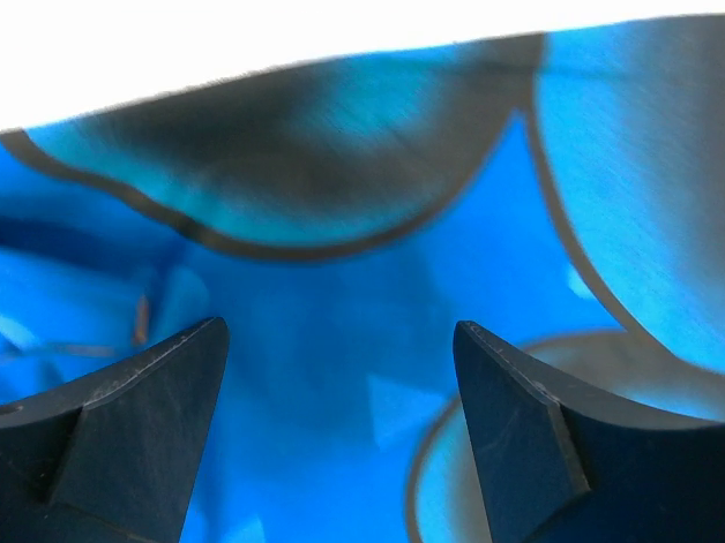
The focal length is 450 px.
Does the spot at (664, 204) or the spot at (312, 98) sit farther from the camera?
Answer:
The spot at (664, 204).
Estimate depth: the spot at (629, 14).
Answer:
Roughly 142 mm.
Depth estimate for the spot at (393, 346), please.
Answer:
Roughly 160 mm.
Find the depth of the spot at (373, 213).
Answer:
Roughly 146 mm.
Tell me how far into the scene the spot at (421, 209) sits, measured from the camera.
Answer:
Roughly 148 mm.
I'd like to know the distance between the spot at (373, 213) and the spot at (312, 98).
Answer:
Roughly 39 mm.
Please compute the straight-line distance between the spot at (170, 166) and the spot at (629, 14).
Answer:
Roughly 150 mm.
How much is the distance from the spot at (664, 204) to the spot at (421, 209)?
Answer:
Roughly 89 mm.
